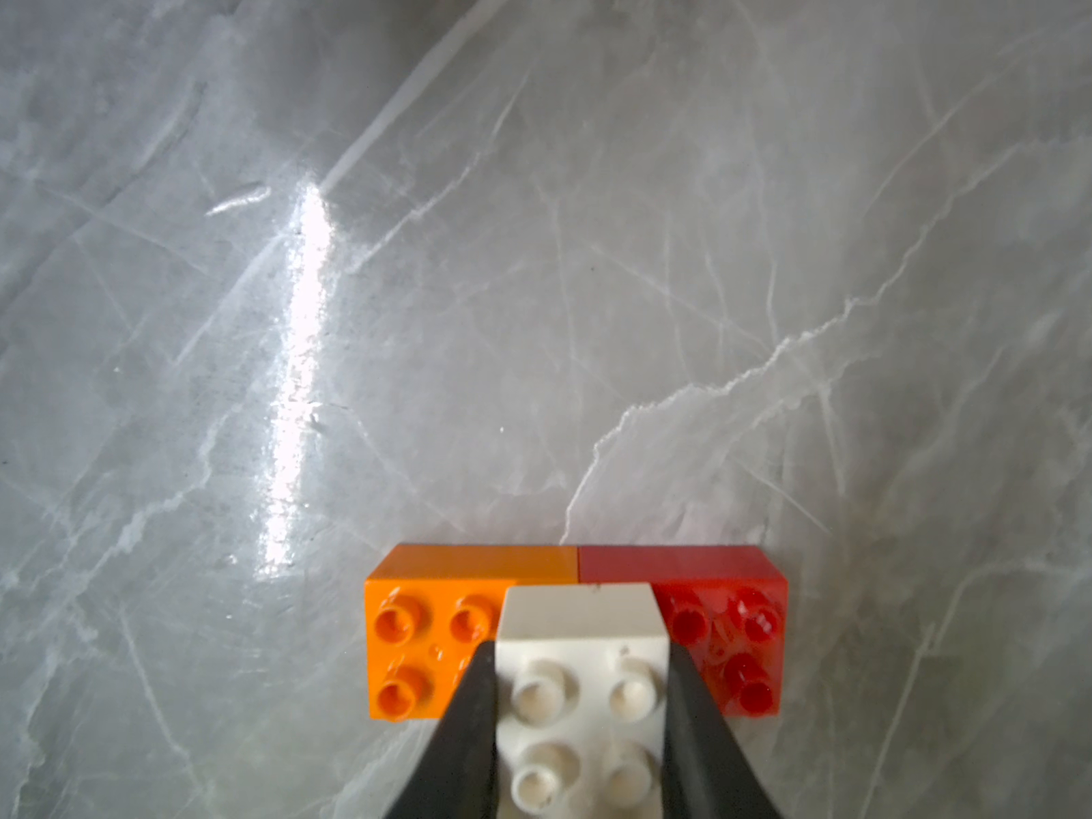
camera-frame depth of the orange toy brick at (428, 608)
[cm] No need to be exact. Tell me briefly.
10 cm.
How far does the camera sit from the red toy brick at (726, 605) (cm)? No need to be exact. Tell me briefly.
Roughly 11 cm.
